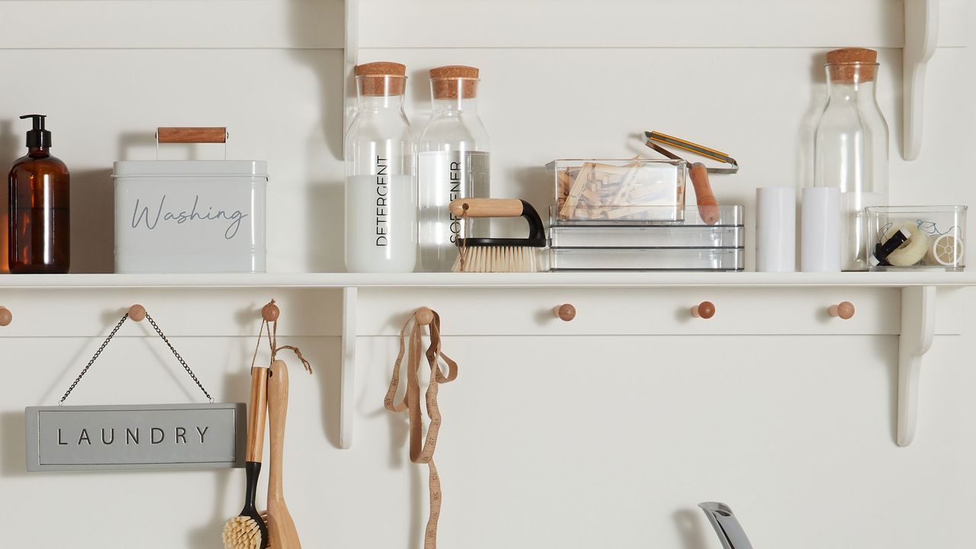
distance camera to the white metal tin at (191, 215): 1.5m
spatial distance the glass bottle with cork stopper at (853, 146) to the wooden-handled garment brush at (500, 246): 0.5m
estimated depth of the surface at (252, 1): 1.6m
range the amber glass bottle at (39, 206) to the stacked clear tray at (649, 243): 0.8m
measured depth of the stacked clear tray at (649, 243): 1.6m
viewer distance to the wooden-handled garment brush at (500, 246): 1.5m
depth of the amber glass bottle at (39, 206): 1.5m
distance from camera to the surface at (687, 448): 1.7m
